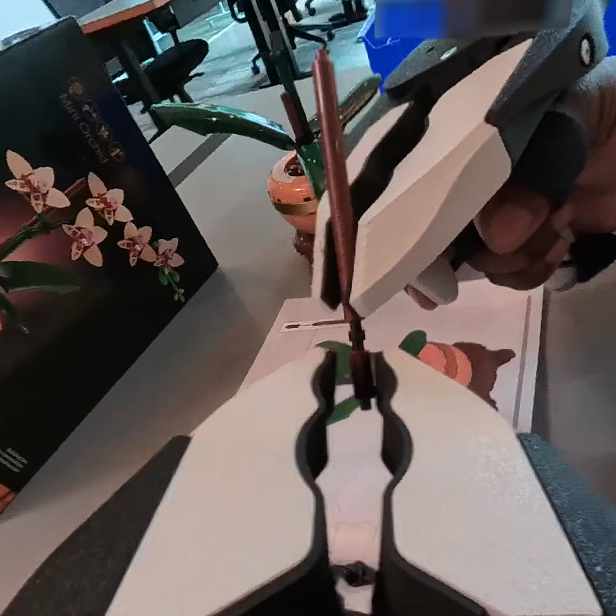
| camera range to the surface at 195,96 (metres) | 4.332 |
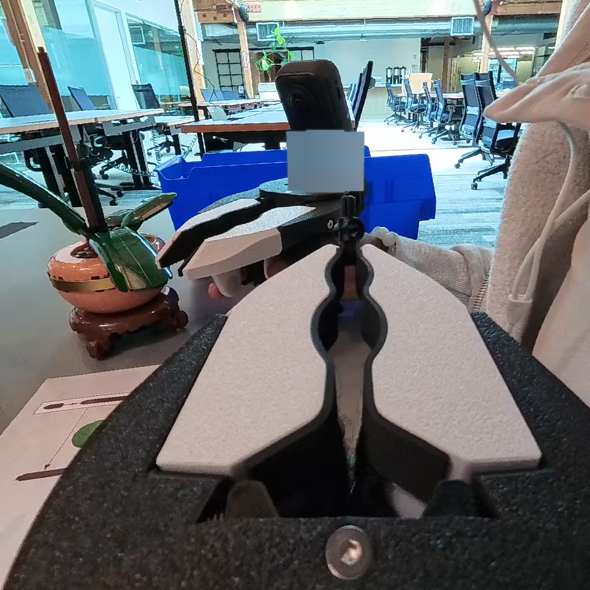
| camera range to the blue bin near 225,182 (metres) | 0.399 |
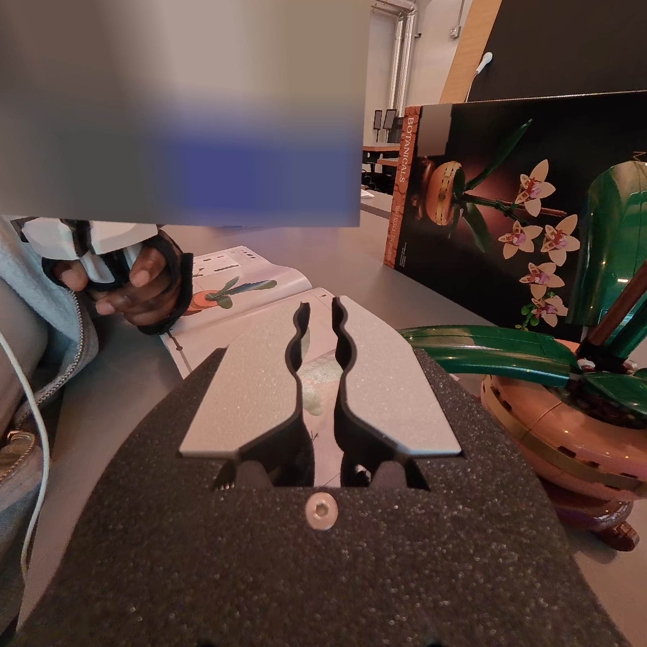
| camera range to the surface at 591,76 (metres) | 0.263 |
